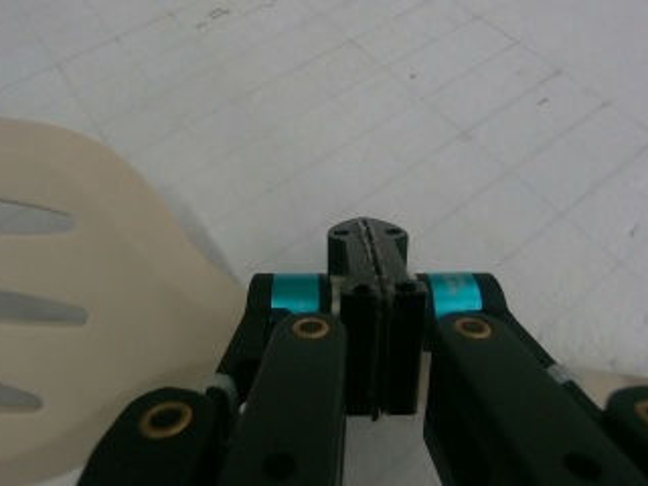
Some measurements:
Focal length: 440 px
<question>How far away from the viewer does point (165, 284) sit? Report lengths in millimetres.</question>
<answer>85 millimetres</answer>
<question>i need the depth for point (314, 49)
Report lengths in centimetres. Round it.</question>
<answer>16 centimetres</answer>
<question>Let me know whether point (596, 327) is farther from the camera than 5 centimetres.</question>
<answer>yes</answer>
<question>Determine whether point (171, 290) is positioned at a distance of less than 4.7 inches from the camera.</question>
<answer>yes</answer>
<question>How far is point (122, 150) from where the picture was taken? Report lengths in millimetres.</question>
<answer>141 millimetres</answer>
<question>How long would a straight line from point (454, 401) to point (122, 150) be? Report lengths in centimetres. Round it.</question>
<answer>13 centimetres</answer>
